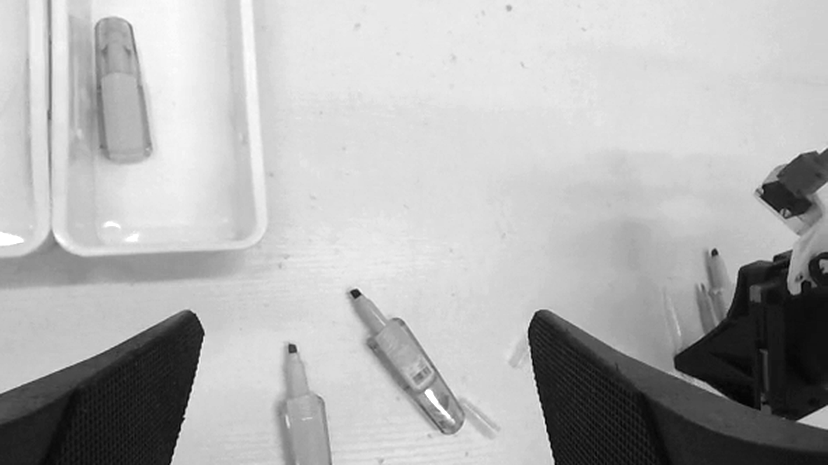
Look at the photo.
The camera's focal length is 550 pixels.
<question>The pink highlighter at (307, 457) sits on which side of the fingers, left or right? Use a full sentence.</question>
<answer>Horizontally, the pink highlighter at (307, 457) is offset from the gripper to the left.</answer>
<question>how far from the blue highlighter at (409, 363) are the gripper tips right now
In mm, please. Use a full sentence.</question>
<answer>The blue highlighter at (409, 363) is located 203 millimetres from the end effector's fingertips.</answer>
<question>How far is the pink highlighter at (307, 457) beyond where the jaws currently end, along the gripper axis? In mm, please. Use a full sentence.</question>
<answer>Projected onto the approach axis, the distance from the fingertips to the pink highlighter at (307, 457) comes to 45 millimetres.</answer>
